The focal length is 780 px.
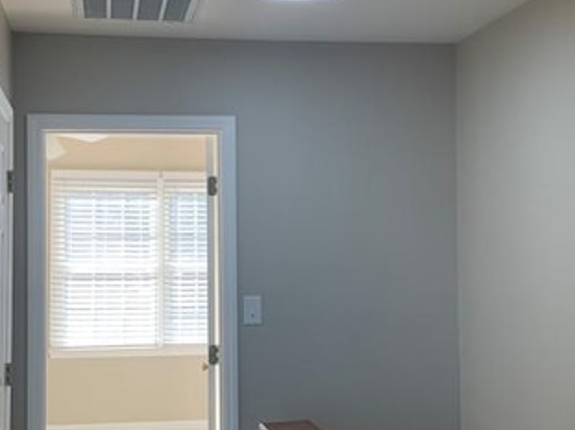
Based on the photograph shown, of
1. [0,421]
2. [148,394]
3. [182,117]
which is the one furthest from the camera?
[148,394]

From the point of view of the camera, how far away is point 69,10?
2.92 m

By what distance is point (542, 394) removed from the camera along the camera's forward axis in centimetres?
293

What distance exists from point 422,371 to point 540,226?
94 centimetres

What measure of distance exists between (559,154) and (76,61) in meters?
1.96

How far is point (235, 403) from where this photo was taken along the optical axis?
3.32 m

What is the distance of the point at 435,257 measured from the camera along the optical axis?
3.60 m

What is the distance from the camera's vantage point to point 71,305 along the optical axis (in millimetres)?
6261

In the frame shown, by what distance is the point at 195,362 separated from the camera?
649 cm

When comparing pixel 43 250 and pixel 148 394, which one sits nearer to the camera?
pixel 43 250

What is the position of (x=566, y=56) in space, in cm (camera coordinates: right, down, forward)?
(97, -56, 280)

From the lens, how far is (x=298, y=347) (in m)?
3.42

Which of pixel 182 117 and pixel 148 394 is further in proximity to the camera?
pixel 148 394

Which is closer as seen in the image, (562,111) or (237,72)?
(562,111)

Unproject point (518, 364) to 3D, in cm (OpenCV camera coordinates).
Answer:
(90, 59, 311)

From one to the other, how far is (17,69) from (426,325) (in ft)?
6.94

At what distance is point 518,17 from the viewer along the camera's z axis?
311cm

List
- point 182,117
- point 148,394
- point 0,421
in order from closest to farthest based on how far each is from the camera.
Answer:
point 0,421, point 182,117, point 148,394

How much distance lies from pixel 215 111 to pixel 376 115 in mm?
736

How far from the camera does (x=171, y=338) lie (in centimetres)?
647

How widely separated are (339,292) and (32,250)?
1341 millimetres

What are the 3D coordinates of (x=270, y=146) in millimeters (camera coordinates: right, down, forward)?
(-77, -302, 3442)

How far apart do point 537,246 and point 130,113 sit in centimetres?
174
